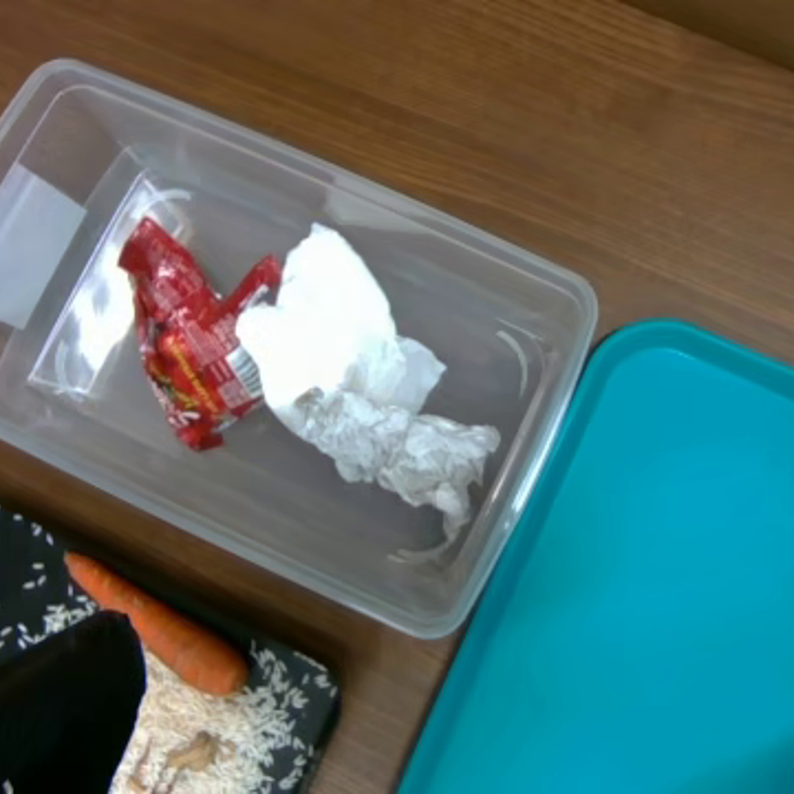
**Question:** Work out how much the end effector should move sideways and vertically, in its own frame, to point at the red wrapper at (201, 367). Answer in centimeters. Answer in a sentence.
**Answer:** It's 16.3 cm left and 9.1 cm down in the gripper's frame.

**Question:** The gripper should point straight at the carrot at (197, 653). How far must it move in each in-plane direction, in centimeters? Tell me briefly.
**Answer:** About 16.1 cm left and 23.0 cm down.

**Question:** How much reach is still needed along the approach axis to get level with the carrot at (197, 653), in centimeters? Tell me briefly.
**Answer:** 22.3 cm more.

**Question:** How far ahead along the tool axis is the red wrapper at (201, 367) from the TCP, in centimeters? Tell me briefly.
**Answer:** Roughly 30.3 cm ahead of the tips.

